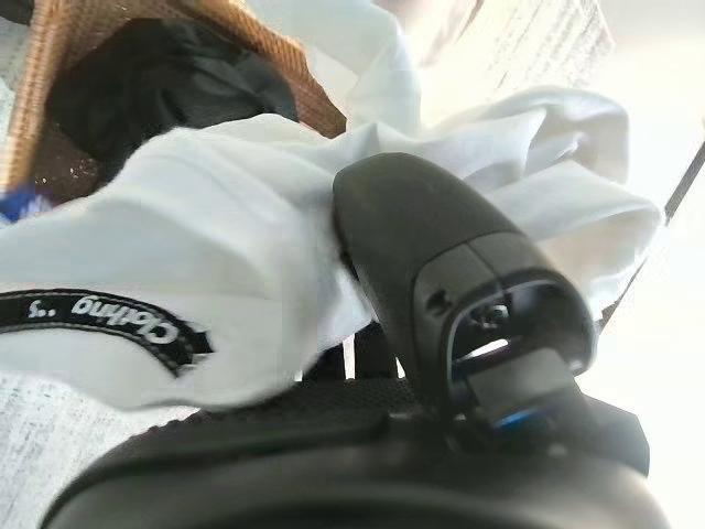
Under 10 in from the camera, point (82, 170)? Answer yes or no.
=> no
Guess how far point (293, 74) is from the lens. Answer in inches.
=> 18.8 in
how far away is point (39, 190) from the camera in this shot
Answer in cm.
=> 37.3 cm
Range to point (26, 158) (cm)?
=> 35.9 cm
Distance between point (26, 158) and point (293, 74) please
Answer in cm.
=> 33.1 cm
